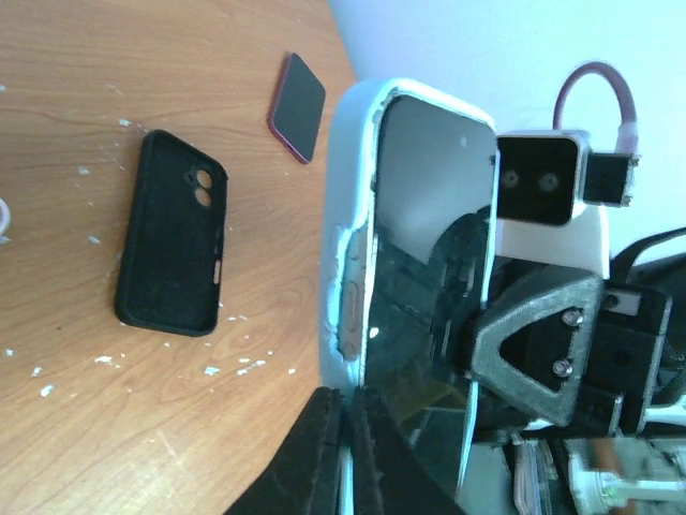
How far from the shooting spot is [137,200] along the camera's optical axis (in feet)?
0.94

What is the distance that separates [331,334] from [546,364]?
11.9 cm

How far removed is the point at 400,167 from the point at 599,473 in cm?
152.4

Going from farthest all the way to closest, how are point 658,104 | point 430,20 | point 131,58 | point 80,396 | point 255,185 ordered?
1. point 430,20
2. point 658,104
3. point 255,185
4. point 131,58
5. point 80,396

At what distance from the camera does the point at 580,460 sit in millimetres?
1283

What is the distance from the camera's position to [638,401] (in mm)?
173

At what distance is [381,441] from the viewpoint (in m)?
0.07

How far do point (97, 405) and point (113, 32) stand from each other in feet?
0.88

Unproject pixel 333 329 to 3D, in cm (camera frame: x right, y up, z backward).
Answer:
(-0.1, -1.6, -9.5)

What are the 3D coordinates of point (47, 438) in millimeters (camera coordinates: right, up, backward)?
(-152, -93, -215)

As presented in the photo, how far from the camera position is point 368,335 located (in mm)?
98

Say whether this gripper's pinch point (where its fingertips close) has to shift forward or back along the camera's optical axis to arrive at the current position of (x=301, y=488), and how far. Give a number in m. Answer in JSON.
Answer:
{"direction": "back", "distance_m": 0.037}

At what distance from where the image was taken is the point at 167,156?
12.59 inches

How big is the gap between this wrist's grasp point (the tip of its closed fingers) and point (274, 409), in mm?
282

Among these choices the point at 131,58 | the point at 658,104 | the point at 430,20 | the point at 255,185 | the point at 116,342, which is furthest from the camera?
the point at 430,20

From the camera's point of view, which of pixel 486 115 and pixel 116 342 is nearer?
pixel 486 115

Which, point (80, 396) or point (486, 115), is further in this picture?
point (80, 396)

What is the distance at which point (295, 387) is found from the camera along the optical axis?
38.3cm

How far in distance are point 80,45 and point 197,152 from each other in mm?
104

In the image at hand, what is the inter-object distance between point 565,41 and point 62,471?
74.5 cm

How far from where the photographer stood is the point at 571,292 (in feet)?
0.54

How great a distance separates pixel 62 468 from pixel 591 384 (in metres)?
0.26

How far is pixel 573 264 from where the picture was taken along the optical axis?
0.652 ft

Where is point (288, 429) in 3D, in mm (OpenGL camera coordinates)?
(-9, -29, -70)

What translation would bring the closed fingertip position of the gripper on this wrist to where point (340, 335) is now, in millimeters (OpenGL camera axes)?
(-1, 18, 0)

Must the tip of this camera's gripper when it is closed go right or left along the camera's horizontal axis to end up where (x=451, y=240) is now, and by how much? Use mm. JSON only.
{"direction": "right", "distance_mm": 32}

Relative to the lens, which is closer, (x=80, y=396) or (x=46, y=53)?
(x=80, y=396)
